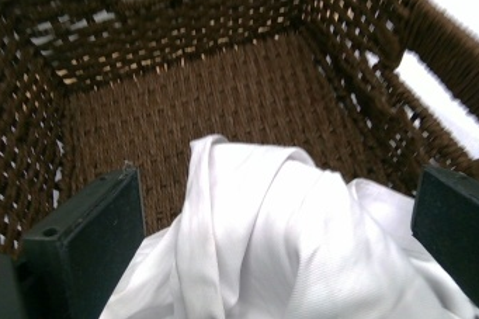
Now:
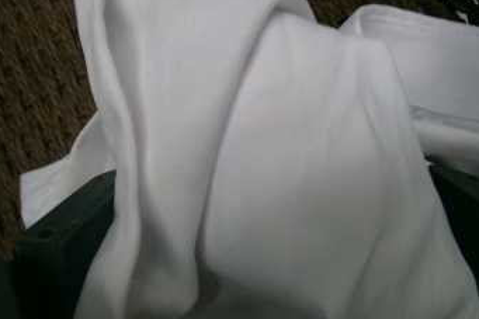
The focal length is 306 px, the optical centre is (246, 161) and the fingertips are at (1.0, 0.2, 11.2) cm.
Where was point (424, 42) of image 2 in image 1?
[391, 205]
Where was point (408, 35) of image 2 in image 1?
[381, 199]
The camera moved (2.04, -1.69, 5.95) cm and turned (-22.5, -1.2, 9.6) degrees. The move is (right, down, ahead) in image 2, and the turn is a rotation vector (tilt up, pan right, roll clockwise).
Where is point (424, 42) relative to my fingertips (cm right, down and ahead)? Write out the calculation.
Same point in image 1: (391, 205)
Lens distortion: small
With the camera's turn undone = (391, 205) rotated by (22.5, 1.2, -9.6) degrees = (400, 56)
Shift in x = 400 − 424 = -24 px
Pixels from centre = 400 − 246 = 154 px
Depth = (focal length × move right − pixels from centre × move ahead) / shift = (306 × 2.04 − 154 × 5.95) / (-24) = (624.24 − 916.3) / (-24) = -292.06 / (-24) = 12.2 cm
Right of the camera = (x − centre x) × depth / focal length = (424 − 246) × 12.2 / 306 = 7.1 cm
Down from the camera = (y − centre y) × depth / focal length = (42 − 161) × 12.2 / 306 = -4.7 cm
Offset = (right, down, depth) − fingertips = (7.1, -4.7, 12.2) − (1.0, 0.2, 11.2) = (6.1, -4.9, 1.0) cm
Between the fingers? no
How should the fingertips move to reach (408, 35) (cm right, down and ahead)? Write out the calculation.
Same point in image 1: (381, 199)
Lens distortion: small
With the camera's turn undone = (381, 199) rotated by (22.5, 1.2, -9.6) degrees = (389, 51)
Shift in x = 389 − 408 = -19 px
Pixels from centre = 389 − 246 = 143 px
Depth = (focal length × move right − pixels from centre × move ahead) / shift = (306 × 2.04 − 143 × 5.95) / (-19) = (624.24 − 850.85) / (-19) = -226.61 / (-19) = 11.9 cm
Right of the camera = (x − centre x) × depth / focal length = (408 − 246) × 11.9 / 306 = 6.3 cm
Down from the camera = (y − centre y) × depth / focal length = (35 − 161) × 11.9 / 306 = -4.9 cm
Offset = (right, down, depth) − fingertips = (6.3, -4.9, 11.9) − (1.0, 0.2, 11.2) = (5.3, -5.1, 0.7) cm
Between the fingers? no
